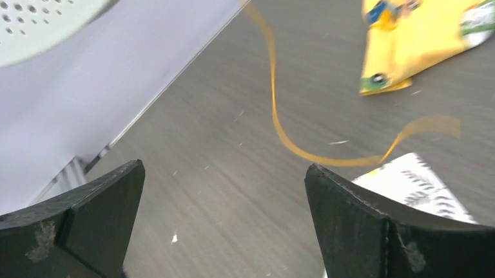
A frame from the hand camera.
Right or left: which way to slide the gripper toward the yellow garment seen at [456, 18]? right
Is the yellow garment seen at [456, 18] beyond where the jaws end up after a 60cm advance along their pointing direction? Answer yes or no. No.
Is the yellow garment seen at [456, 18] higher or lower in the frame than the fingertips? Higher.
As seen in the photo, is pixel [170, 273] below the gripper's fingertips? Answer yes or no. Yes.
